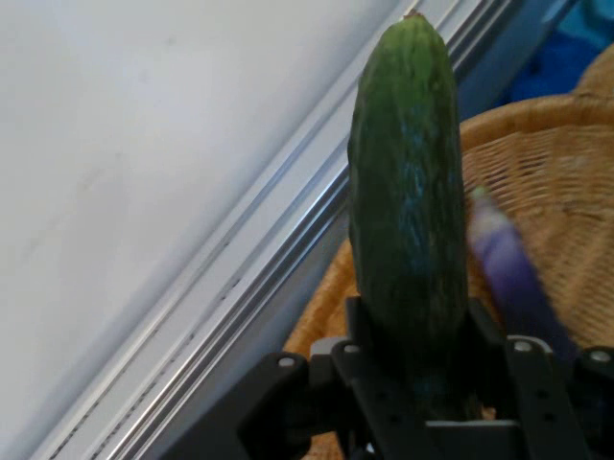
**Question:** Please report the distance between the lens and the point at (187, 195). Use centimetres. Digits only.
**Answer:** 47.4

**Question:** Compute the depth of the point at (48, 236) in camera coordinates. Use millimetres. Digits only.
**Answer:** 424

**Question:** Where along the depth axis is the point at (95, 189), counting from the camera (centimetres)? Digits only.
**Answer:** 42.6

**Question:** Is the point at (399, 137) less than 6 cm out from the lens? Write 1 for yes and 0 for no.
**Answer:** 0

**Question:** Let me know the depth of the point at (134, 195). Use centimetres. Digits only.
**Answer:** 44.7

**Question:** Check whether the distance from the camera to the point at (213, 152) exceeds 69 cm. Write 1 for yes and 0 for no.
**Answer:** 0

